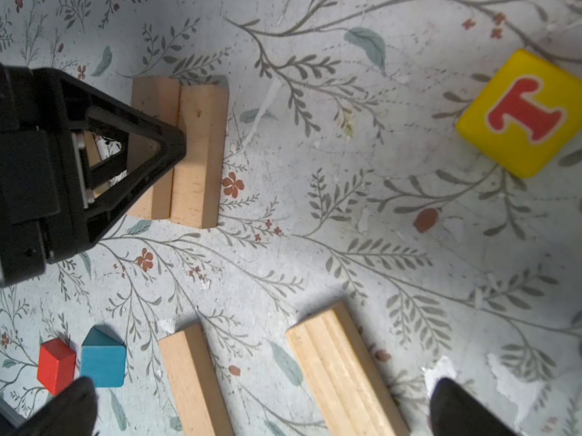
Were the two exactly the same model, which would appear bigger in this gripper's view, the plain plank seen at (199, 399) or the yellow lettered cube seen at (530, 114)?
The yellow lettered cube.
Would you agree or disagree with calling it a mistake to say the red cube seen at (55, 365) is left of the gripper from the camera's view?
Disagree.
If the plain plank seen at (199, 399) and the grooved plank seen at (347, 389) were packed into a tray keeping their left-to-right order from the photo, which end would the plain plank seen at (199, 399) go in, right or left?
Left.
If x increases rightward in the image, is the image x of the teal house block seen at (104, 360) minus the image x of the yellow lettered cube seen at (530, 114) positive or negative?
Negative.
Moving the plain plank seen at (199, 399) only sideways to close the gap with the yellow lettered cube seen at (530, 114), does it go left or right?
Right.
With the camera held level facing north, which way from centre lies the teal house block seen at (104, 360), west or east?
West.
